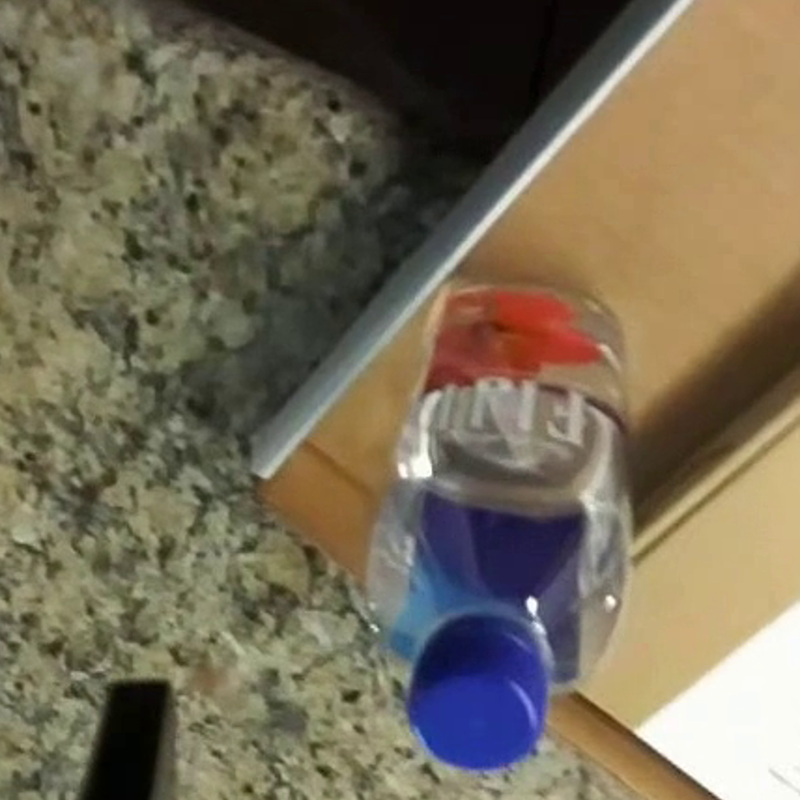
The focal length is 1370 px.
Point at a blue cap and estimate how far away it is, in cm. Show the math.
Position in the image: (477, 698)
Edges: (478, 614), (478, 769)
Size in pixels = 769 - 614 = 155 px
Physical size: about 3.4 cm
Depth = focal length * physical size / size in pixels = 1370 * 3.4 / 155 = 30.1 cm
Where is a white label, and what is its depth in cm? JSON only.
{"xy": [791, 731], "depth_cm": 46.0}
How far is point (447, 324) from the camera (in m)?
0.399
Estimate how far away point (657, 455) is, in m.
0.441
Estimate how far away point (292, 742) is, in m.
0.547
